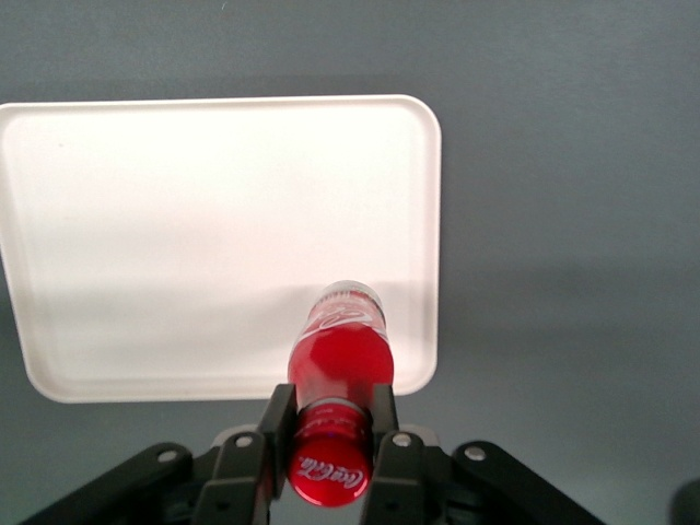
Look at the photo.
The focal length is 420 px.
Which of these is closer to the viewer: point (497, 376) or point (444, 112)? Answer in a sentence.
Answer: The nearer one is point (444, 112).
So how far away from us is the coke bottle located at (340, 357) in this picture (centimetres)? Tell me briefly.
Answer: Approximately 17.9cm.
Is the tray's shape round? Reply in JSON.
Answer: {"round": false, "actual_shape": "rectangular with rounded corners"}
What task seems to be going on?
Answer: Picking or placing a bottle
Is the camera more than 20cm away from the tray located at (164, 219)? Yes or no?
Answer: Yes.
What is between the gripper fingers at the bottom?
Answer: It is a red Coca-Cola bottle.
